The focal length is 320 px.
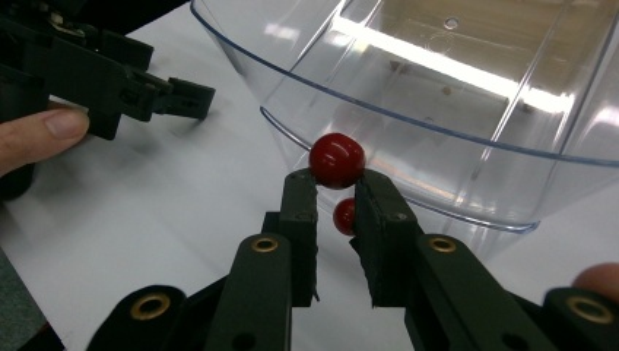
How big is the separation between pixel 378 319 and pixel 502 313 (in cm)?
10.6

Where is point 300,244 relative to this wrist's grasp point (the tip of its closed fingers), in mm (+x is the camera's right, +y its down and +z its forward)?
(-11, 8, -36)

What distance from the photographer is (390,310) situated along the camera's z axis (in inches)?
5.87

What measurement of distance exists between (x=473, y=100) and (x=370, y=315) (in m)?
0.168

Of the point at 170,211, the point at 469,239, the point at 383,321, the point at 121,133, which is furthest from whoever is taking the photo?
the point at 121,133

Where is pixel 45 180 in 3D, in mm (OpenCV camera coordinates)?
(-181, 3, 217)

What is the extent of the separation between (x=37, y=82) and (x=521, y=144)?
11.13 inches

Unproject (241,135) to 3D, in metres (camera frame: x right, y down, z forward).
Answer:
(-0.047, -0.029, 0.226)

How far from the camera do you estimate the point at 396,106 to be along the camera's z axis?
0.230 metres

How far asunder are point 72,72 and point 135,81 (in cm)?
3.1

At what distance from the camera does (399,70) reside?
9.90 inches

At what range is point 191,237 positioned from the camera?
18.2 cm

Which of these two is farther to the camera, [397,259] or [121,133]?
[121,133]

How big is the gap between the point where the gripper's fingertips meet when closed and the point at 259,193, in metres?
0.092

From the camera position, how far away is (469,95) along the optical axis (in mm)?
229

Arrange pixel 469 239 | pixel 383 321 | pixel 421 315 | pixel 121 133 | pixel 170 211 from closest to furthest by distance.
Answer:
pixel 421 315
pixel 383 321
pixel 469 239
pixel 170 211
pixel 121 133

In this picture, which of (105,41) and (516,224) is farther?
(105,41)

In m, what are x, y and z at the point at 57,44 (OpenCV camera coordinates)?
(-0.128, -0.067, 0.160)

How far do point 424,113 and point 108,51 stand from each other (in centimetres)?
24.7

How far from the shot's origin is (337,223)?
129 millimetres

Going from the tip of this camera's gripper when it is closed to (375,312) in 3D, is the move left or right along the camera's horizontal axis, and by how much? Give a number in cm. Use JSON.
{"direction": "right", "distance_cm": 2.3}

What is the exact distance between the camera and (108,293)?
0.546 feet

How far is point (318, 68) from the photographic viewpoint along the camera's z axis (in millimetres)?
265

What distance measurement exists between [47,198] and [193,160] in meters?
0.098

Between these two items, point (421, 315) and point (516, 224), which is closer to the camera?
point (421, 315)

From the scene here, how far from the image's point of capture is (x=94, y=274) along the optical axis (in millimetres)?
173

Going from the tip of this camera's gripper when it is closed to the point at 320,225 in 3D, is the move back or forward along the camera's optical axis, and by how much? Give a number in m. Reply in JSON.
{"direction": "forward", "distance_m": 0.066}
